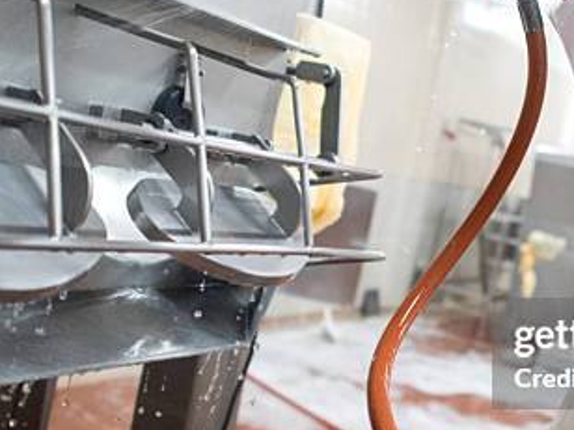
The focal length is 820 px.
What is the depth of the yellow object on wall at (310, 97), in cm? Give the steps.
Opposite edges: (354, 31), (314, 233)
Physical span ≈ 31.3 cm
Span in the image = sqrt((354 - 314)^2 + (233 - 31)^2) = 206 px
Distance = focal length * physical span / span in the image = 820 * 31.3 / 206 = 124.6 cm
